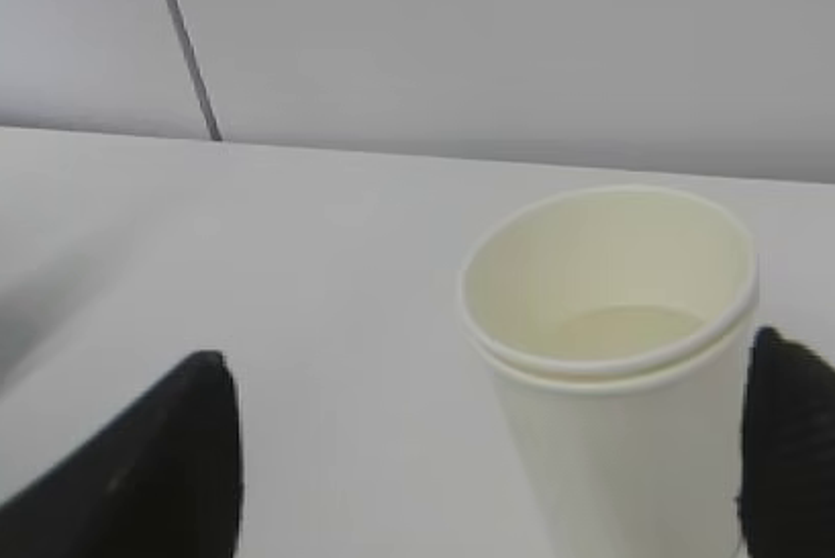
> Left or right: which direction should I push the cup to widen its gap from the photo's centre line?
right
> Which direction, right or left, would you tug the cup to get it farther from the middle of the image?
right
